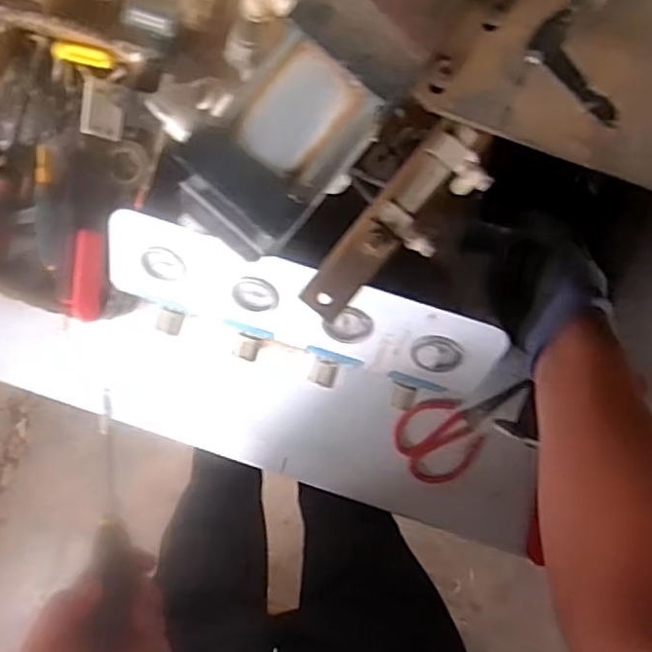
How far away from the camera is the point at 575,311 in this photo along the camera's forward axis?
1.781ft

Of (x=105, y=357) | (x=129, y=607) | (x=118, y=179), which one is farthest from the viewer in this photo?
(x=105, y=357)

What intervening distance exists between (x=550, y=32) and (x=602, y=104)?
54mm

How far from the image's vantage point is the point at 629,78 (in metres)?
0.416

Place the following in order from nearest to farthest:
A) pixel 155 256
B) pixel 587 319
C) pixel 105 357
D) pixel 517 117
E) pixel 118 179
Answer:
pixel 517 117 → pixel 587 319 → pixel 155 256 → pixel 118 179 → pixel 105 357

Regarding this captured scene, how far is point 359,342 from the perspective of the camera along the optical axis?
631 millimetres

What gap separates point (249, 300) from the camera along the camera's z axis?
2.034ft

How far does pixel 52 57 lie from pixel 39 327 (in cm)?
30.6

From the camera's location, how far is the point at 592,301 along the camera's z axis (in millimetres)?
552

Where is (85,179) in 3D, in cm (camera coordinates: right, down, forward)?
(-26.6, -16.2, 71.7)

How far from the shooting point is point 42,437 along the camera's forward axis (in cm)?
145.2

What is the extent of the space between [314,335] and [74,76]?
0.386m

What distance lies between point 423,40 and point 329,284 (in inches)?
7.77

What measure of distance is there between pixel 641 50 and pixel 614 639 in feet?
1.121

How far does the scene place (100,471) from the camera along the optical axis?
142.8 cm

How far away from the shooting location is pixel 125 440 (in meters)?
1.390

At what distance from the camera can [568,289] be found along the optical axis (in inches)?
22.13

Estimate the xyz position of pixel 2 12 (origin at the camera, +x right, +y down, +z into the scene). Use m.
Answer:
(-0.323, -0.313, 0.641)

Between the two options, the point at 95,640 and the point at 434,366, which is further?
the point at 434,366

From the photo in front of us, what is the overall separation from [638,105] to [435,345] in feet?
0.881

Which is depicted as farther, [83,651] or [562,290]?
[562,290]

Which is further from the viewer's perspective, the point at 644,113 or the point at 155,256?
the point at 155,256

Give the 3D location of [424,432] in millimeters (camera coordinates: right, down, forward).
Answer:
(114, 123, 780)
